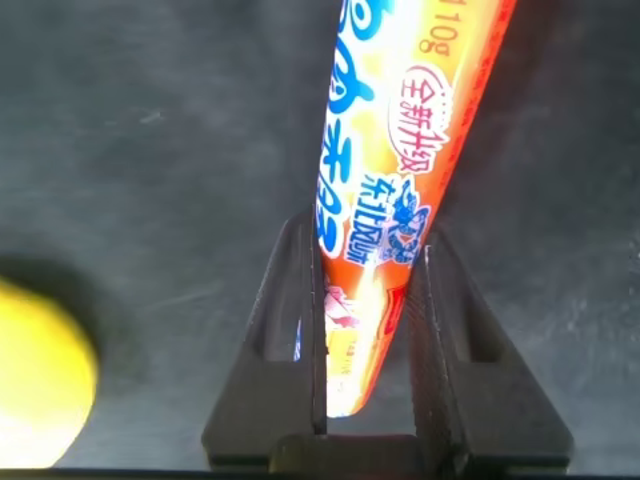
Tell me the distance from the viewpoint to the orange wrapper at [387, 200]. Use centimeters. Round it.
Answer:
The orange wrapper at [387, 200] lies at roughly 9 centimeters from the camera.
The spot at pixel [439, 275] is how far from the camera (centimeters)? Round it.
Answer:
The z-distance from the camera to the spot at pixel [439, 275] is 10 centimeters.
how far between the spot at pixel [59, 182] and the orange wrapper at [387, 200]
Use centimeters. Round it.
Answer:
The direct distance between the spot at pixel [59, 182] and the orange wrapper at [387, 200] works out to 10 centimeters.
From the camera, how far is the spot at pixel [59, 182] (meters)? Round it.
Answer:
Along the camera's viewing axis, the spot at pixel [59, 182] is 0.13 meters out.
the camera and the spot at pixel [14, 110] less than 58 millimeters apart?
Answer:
No
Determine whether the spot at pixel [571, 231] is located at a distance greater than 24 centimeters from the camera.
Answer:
No
